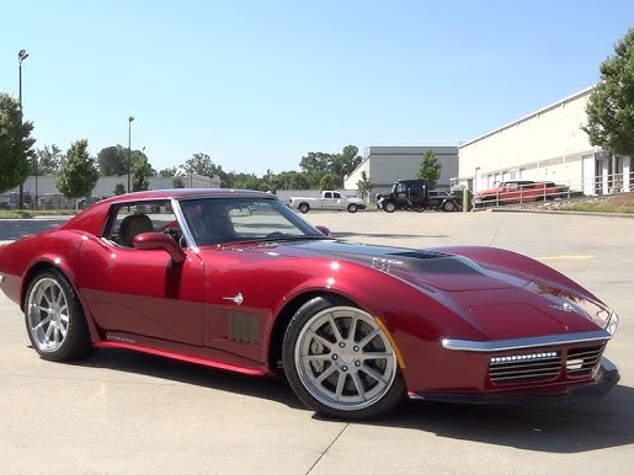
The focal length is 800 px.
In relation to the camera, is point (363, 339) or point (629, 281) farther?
point (629, 281)

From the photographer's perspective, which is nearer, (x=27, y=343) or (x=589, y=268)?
(x=27, y=343)

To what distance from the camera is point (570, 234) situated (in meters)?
22.4

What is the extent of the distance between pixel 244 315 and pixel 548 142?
63.7 metres

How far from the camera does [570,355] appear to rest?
4006mm

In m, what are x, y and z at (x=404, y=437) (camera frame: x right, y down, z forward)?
(0.44, 1.00, 3.98)

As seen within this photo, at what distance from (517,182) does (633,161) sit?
6.60m

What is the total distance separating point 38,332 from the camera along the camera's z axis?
597 cm

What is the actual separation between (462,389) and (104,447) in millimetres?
1767

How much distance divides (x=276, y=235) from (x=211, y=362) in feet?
3.41

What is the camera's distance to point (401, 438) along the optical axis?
396 cm

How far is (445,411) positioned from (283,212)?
1.96m

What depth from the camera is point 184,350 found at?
4920 millimetres

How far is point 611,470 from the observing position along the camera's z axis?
352 cm

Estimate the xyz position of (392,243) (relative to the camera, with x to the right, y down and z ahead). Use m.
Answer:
(1.92, 0.14, 20.45)

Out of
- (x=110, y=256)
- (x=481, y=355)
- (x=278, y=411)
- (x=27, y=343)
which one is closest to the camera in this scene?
(x=481, y=355)

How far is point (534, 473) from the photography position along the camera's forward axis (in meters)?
3.48

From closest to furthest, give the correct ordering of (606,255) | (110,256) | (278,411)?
(278,411), (110,256), (606,255)

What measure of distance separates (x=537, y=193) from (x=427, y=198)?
6.63 meters

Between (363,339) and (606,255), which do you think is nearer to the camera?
(363,339)

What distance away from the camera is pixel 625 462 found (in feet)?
11.9

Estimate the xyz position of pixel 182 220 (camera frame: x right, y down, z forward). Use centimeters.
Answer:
(-89, -11, 525)

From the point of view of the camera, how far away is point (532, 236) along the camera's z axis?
21652 mm
